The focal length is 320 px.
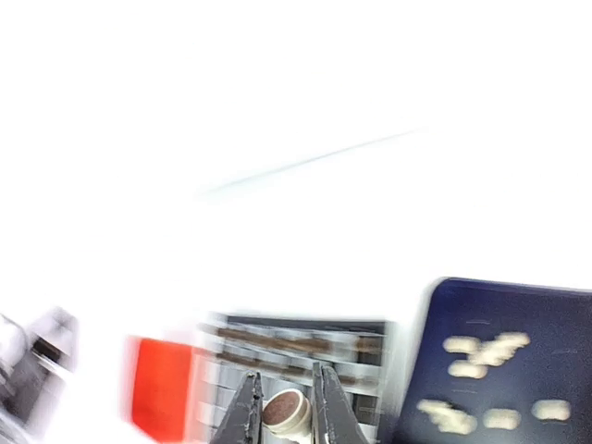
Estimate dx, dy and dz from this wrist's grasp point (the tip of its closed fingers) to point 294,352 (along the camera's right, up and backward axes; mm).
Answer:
(7, -106, -272)

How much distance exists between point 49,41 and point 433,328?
1.928 feet

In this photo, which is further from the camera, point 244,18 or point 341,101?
point 341,101

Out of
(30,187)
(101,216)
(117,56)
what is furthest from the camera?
(101,216)

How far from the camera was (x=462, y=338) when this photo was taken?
0.254 metres

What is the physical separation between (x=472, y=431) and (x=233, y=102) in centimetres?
47.7

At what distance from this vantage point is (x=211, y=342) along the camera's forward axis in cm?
50.2

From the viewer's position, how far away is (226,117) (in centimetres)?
45.1

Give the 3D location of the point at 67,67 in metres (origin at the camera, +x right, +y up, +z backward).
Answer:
(-0.328, 0.228, -0.352)

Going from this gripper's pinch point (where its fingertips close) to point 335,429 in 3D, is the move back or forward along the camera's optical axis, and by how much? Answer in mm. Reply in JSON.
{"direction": "back", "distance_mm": 33}

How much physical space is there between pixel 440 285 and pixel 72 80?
1.808 ft

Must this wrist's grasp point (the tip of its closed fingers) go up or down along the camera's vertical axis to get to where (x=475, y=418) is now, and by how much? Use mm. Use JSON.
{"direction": "down", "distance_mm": 124}

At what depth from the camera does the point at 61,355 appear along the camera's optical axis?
0.265m

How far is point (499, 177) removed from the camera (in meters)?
0.285

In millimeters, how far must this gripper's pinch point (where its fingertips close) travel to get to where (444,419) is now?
240

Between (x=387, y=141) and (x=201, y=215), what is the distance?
43.6 cm

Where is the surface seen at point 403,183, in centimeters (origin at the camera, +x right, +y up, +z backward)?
(13.9, 4.7, -36.9)

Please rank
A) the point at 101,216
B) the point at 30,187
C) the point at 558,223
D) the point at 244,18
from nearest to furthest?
the point at 558,223 → the point at 244,18 → the point at 30,187 → the point at 101,216

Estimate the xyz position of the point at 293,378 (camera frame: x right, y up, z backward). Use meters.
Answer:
(0.005, -0.187, -0.350)

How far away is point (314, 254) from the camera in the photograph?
16.71 inches

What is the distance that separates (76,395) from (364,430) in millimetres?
706

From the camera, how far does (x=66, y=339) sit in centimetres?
27.2

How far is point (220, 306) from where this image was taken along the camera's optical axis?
1.709 ft

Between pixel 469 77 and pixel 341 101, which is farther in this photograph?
pixel 341 101

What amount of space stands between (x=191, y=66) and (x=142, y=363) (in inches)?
20.97

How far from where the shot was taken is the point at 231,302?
50.4 cm

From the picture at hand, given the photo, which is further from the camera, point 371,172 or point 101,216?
point 101,216
